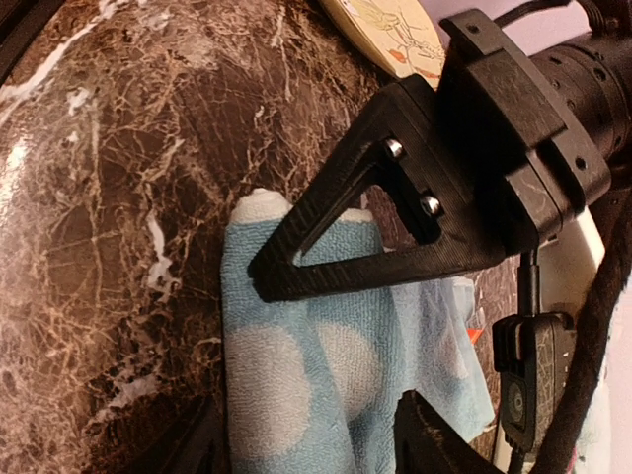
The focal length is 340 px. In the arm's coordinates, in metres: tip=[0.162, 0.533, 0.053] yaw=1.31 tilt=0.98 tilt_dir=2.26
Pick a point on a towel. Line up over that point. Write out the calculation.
Towel: at (286, 365)
Going straight down, the gripper lands at: (289, 405)
Offset right in the image ≈ 0.002 m
Offset up in the image ≈ 0.013 m
Image right, in the arm's axes = (cos(yaw), sin(yaw)) = (cos(1.31), sin(1.31)) = (0.258, 0.966)
Image up, in the arm's axes = (-sin(yaw), cos(yaw)) = (-0.966, 0.258)
Move = offset right × image right + offset up × image up = 0.002 × (0.258, 0.966) + 0.013 × (-0.966, 0.258) = (-0.012, 0.005) m
New position = tip + move = (0.162, 0.533) + (-0.012, 0.005) = (0.150, 0.538) m
Distance to move = √((-0.012)² + 0.005²) = 0.013 m
Lined up to begin with (within 0.02 m)? 0.013 < 0.02, so yes
